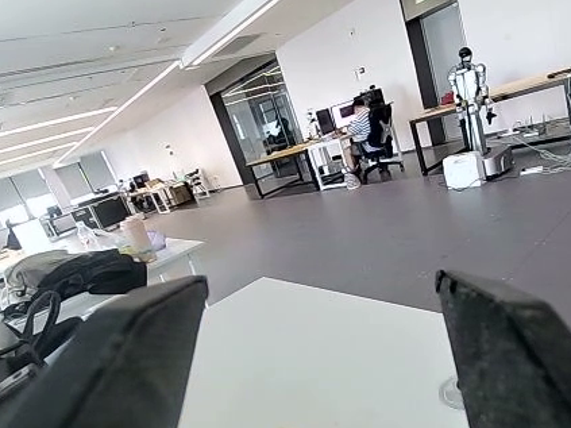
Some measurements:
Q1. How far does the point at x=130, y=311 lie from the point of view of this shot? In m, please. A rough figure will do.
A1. Its depth is about 0.07m.

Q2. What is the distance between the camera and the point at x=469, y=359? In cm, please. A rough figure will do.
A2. 8cm, roughly.

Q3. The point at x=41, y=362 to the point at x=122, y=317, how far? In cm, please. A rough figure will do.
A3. Just about 33cm.

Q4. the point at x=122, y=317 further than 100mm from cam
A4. No

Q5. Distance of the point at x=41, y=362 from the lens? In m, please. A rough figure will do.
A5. 0.34m from the camera.

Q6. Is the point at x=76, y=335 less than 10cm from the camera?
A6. Yes

